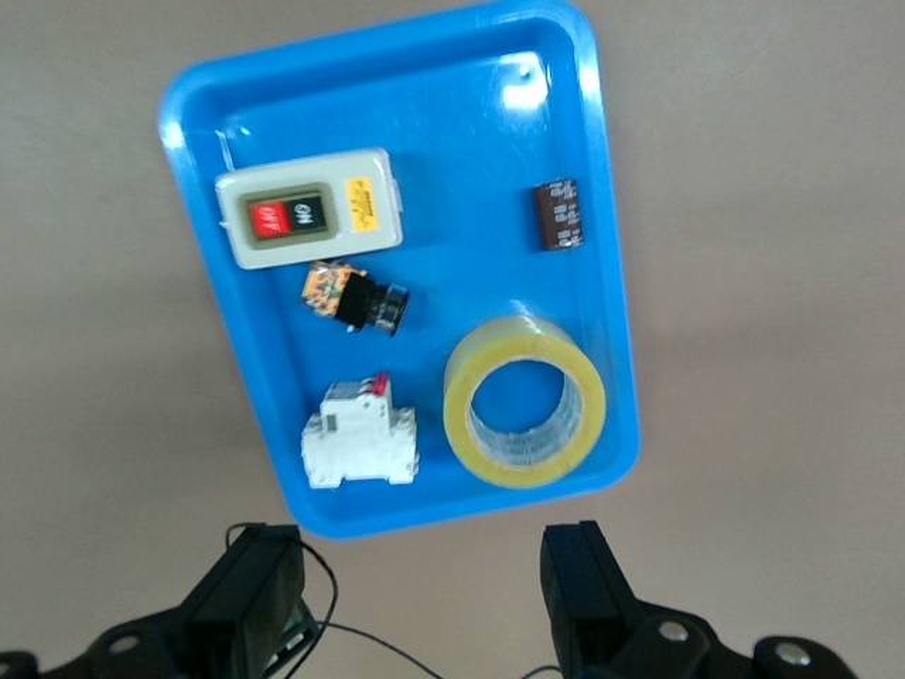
Prompt: From the camera's angle, does the white breaker @ (359, 437) head right if it's pushed away from the tape @ (539, 456)?
Response: no

Prompt: If this photo were turned upside down, would the white breaker @ (359, 437) show up to the right or left of the tape @ (539, 456)?
Response: right

